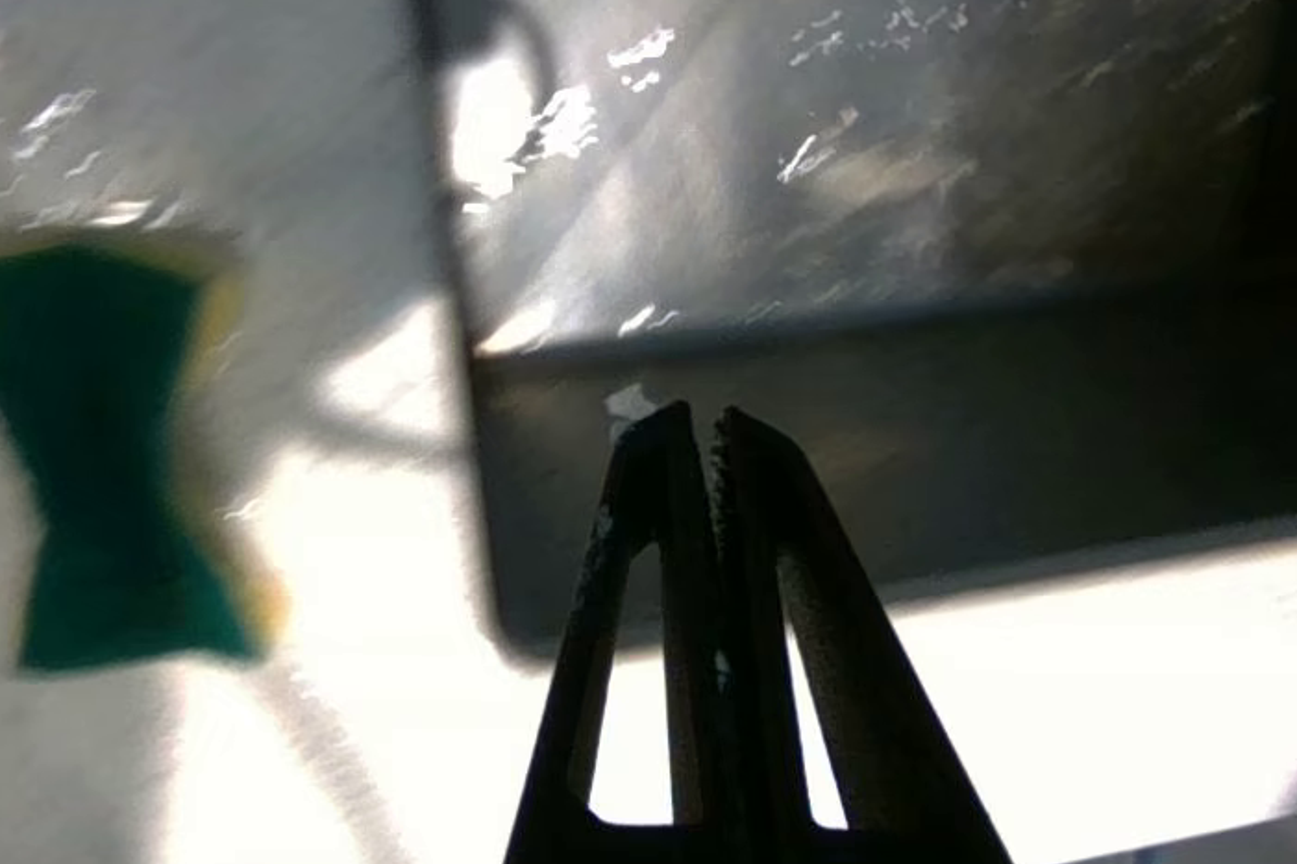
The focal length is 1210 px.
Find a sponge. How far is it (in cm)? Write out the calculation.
Location: (110, 457)
Endpoints: (80, 228), (126, 664)
Size in the image = sqrt((126 - 80)^2 + (664 - 228)^2) = 438 px
True size ≈ 10.1 cm
Distance = focal length * true size / size in the image = 1210 * 10.1 / 438 = 27.9 cm
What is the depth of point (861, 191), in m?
0.498
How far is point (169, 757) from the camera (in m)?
0.296
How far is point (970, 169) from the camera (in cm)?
50.6
